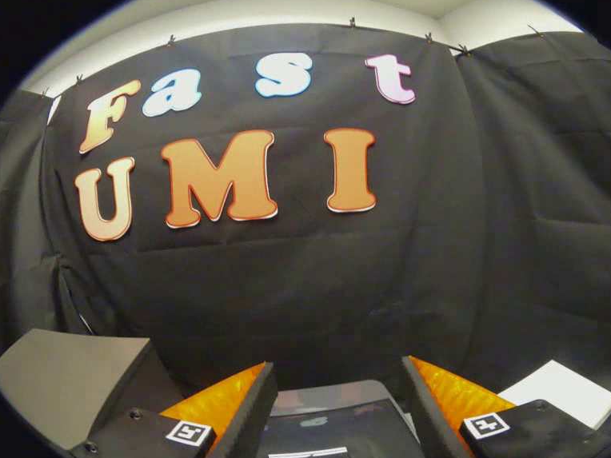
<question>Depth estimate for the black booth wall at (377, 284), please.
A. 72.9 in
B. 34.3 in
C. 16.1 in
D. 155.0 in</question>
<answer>B.</answer>
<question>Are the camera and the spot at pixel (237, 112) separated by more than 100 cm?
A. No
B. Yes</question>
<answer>A.</answer>
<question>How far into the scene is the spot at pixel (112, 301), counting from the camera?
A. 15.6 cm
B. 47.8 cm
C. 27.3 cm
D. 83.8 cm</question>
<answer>D.</answer>
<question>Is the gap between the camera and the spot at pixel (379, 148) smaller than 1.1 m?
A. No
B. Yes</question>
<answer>B.</answer>
